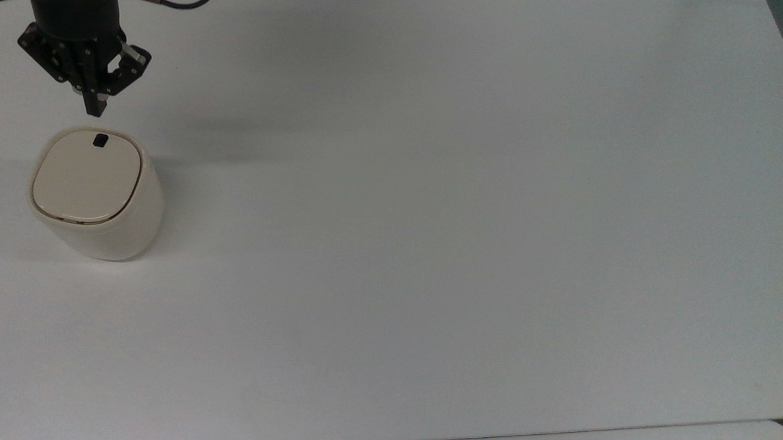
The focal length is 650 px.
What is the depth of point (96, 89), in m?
0.659
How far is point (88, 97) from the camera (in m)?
0.674
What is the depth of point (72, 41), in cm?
57.7
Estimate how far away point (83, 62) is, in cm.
63.3
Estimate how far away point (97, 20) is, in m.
0.572
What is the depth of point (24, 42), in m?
0.625
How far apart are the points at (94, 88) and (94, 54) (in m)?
0.056
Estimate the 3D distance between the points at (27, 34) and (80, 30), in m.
0.094
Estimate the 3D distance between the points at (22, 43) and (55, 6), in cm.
10.2
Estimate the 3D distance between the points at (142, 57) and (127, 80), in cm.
2.8
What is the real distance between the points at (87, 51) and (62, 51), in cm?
2.8
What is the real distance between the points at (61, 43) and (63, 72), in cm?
5.3
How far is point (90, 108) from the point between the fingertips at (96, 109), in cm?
1.6
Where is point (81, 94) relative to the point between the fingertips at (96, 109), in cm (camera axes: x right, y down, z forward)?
-0.7, -1.3, -2.5
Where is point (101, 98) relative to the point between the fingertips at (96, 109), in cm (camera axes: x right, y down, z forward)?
1.4, -0.9, -2.6
